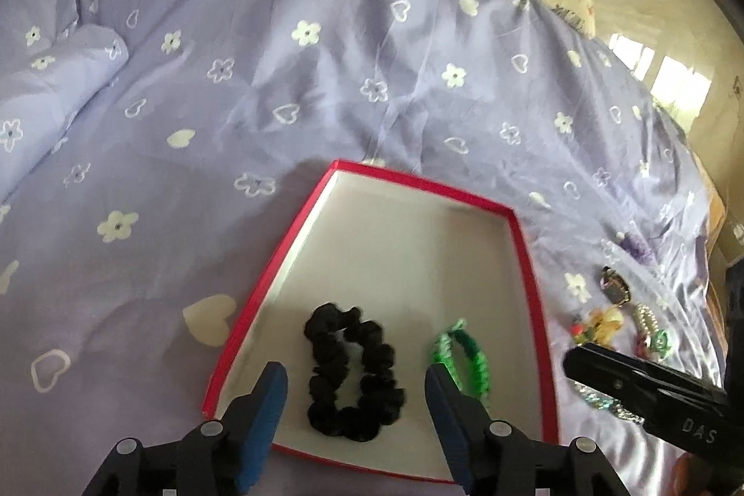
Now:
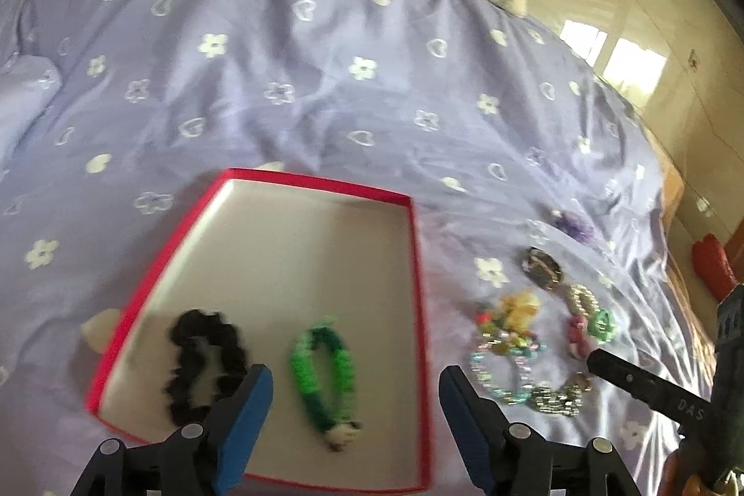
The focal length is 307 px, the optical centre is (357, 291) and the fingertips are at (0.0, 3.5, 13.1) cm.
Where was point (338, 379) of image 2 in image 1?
[477, 380]
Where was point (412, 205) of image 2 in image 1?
[515, 217]
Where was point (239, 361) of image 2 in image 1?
[387, 361]
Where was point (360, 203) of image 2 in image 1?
[467, 210]
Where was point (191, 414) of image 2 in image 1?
[337, 415]
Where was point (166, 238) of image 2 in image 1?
[285, 225]
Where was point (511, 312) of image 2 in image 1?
[599, 326]
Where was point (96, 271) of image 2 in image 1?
[193, 252]
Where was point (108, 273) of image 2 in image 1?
[209, 255]
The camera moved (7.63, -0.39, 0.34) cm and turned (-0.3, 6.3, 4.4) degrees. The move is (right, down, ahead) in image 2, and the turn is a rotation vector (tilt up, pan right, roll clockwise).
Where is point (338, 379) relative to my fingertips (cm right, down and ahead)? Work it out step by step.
Same point in image 1: (477, 380)
Lens distortion: too large to triangulate
Depth by eye ≈ 19.5 cm
Right of the camera = (x − centre x) × depth ÷ focal length = (338 − 357) × 19.5 ÷ 307 = -1.2 cm
Down from the camera = (y − centre y) × depth ÷ focal length = (379 − 291) × 19.5 ÷ 307 = 5.6 cm
Offset = (right, down, depth) − fingertips = (-1.2, 5.6, 19.5) − (0.0, 3.5, 13.1) = (-1.2, 2.1, 6.4) cm
If I closed now, would that point be between the fingertips? no
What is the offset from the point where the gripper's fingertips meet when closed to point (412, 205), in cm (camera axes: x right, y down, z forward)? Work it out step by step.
Same point in image 1: (515, 217)
Lens distortion: too large to triangulate
Depth by eye ≈ 31.3 cm
Right of the camera ≈ 5.8 cm
Down from the camera ≈ -9.1 cm
Offset = (right, down, depth) − fingertips = (5.8, -9.1, 31.3) − (0.0, 3.5, 13.1) = (5.8, -12.6, 18.2) cm
If I closed now, would that point be between the fingertips? no
